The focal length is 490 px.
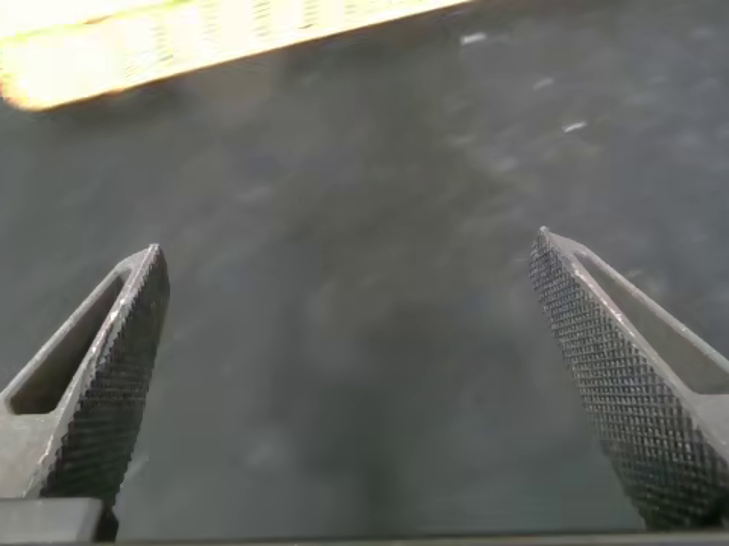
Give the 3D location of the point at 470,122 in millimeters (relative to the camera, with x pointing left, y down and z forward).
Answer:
(-68, -99, 329)

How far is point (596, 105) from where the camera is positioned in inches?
13.43

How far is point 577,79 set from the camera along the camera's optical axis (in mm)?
345

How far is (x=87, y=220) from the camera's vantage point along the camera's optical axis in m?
0.288

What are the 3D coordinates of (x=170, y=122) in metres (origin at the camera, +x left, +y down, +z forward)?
(0.128, -0.100, 0.311)

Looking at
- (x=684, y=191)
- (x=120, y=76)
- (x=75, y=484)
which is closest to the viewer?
(x=75, y=484)

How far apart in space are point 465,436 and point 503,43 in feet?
0.856

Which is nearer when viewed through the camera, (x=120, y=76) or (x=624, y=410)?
(x=624, y=410)

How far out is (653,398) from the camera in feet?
0.275

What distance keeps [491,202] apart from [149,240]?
8.36 inches

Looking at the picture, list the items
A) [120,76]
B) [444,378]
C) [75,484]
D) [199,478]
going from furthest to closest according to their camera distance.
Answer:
[120,76] > [444,378] > [199,478] > [75,484]

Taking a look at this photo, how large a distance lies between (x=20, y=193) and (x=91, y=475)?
11.32 inches

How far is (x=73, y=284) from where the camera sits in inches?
10.87

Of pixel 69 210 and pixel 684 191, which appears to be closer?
pixel 69 210

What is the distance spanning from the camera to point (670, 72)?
1.160 feet

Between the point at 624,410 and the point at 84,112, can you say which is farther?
the point at 84,112

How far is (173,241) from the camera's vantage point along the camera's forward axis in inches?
11.39

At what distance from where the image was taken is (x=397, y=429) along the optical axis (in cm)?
27.3

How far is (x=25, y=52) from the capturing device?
26.3cm

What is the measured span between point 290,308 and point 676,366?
0.722 ft

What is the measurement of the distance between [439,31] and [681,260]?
0.703 ft

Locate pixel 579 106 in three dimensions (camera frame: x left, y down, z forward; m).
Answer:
(-0.141, -0.110, 0.340)

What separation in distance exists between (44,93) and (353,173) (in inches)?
8.20
